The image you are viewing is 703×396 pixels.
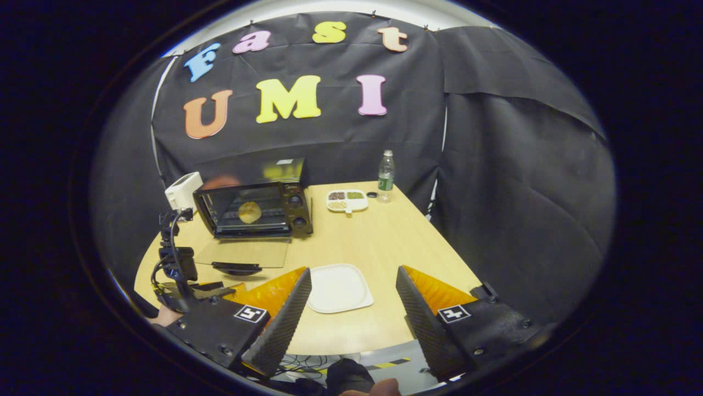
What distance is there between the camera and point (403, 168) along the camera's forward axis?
1.030 m

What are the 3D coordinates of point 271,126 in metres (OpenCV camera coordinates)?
(-0.447, -0.471, 0.803)

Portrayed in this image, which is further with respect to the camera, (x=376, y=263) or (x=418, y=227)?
(x=418, y=227)

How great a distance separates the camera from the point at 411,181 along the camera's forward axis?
41.89 inches

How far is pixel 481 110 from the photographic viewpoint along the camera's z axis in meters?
0.586

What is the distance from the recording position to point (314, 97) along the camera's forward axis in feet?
2.578

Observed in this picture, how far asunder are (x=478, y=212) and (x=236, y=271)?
1.039 meters

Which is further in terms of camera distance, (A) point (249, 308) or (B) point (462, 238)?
(B) point (462, 238)

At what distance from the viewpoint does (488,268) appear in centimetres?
65.2

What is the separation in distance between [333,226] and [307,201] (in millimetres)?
137

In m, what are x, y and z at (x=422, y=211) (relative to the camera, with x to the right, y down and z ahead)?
(0.520, 0.079, 1.234)

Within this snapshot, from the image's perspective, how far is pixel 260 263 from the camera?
0.401m

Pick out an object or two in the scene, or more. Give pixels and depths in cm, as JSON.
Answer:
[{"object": "white divided dish", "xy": [347, 201], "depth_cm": 66.8}]

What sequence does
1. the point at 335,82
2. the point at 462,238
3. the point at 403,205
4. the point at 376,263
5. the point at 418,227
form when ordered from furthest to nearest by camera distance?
the point at 462,238 > the point at 335,82 > the point at 403,205 > the point at 418,227 > the point at 376,263

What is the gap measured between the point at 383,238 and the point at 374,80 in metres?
0.953

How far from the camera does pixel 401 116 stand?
88.5cm

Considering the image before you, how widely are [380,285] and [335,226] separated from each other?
0.875 feet

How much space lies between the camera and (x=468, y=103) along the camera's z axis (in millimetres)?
645
